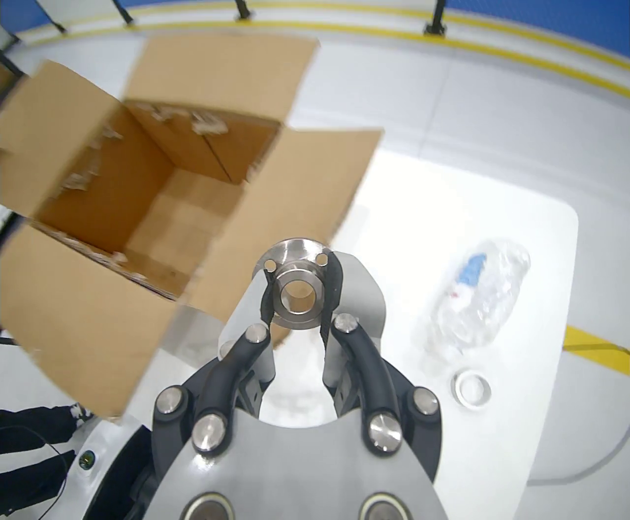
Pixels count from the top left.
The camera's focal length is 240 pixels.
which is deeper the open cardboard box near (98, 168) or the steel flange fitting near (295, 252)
The open cardboard box is farther.
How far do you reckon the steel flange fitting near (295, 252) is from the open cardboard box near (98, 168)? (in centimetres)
44.0 centimetres
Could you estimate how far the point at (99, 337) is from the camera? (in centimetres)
The depth is 23.1 centimetres.
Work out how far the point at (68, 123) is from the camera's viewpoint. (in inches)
The camera is 12.5 inches from the point at (68, 123).
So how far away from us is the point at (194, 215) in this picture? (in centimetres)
Maybe 46.1 centimetres.
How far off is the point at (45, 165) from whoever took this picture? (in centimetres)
The camera is 30.9 centimetres from the point at (45, 165).
